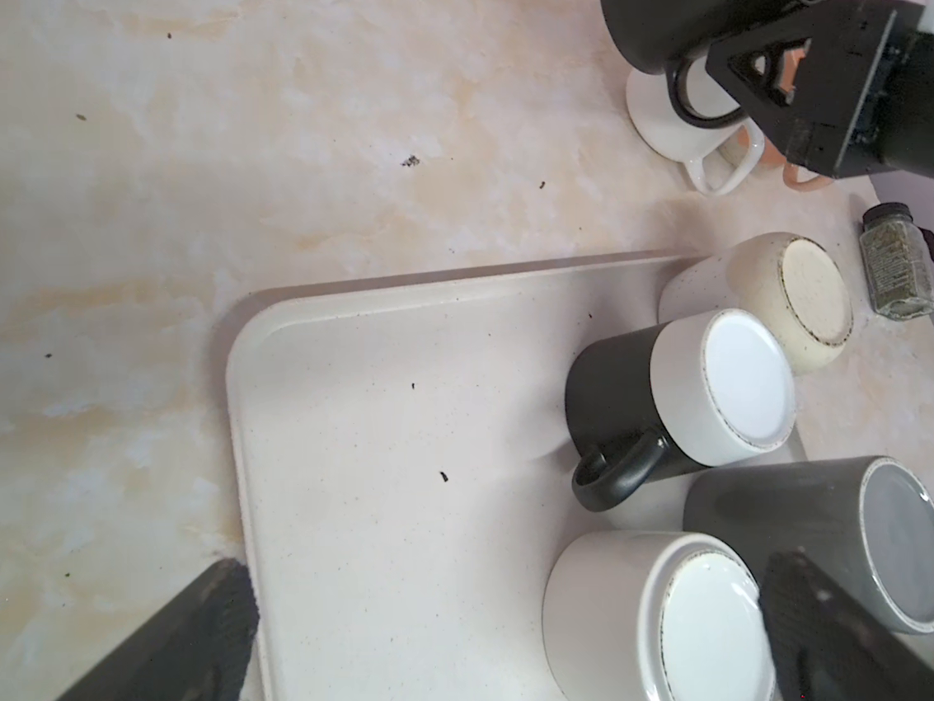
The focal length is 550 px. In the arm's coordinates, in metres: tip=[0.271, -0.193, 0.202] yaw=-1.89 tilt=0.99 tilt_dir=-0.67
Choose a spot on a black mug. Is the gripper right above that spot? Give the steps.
Black mug: at (680, 392)
Where the gripper would land: (306, 572)
Gap right in the picture ≈ 0.151 m
Gap up in the picture ≈ 0.072 m
Picture right, in the arm's axes = (cos(yaw), sin(yaw)) = (cos(-1.89), sin(-1.89)) = (-0.314, -0.949)
Picture up, in the arm's axes = (-sin(yaw), cos(yaw)) = (0.949, -0.314)
Move = gap right * picture right + gap up * picture up = 0.151 * (-0.314, -0.949) + 0.072 * (0.949, -0.314) = (0.021, -0.166) m
Target = tip + move = (0.271, -0.193) + (0.021, -0.166) = (0.292, -0.359) m
Length of the move = sqrt(0.021^2 + (-0.166)^2) = 0.167 m
Lined up (within 0.02 m)? 0.167 >= 0.02, so no
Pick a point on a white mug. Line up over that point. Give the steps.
White mug: at (653, 626)
Where the gripper would land: (306, 572)
Gap right in the picture ≈ 0.131 m
Gap up in the picture ≈ -0.020 m
Picture right, in the arm's axes = (cos(yaw), sin(yaw)) = (cos(-1.89), sin(-1.89)) = (-0.314, -0.949)
Picture up, in the arm's axes = (-sin(yaw), cos(yaw)) = (0.949, -0.314)
Move = gap right * picture right + gap up * picture up = 0.131 * (-0.314, -0.949) + (-0.020) * (0.949, -0.314) = (-0.060, -0.118) m
Target = tip + move = (0.271, -0.193) + (-0.060, -0.118) = (0.211, -0.311) m
Length of the move = sqrt((-0.060)^2 + (-0.118)^2) = 0.132 m
Lined up before the move (within 0.02 m)? 0.132 >= 0.02, so no
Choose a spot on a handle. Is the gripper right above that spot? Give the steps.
Handle: at (603, 482)
Where the gripper would land: (306, 572)
Gap right in the picture ≈ 0.130 m
Gap up in the picture ≈ 0.037 m
Picture right, in the arm's axes = (cos(yaw), sin(yaw)) = (cos(-1.89), sin(-1.89)) = (-0.314, -0.949)
Picture up, in the arm's axes = (-sin(yaw), cos(yaw)) = (0.949, -0.314)
Move = gap right * picture right + gap up * picture up = 0.130 * (-0.314, -0.949) + 0.037 * (0.949, -0.314) = (-0.006, -0.135) m
Target = tip + move = (0.271, -0.193) + (-0.006, -0.135) = (0.265, -0.328) m
Length of the move = sqrt((-0.006)^2 + (-0.135)^2) = 0.135 m
Lined up (within 0.02 m)? 0.135 >= 0.02, so no
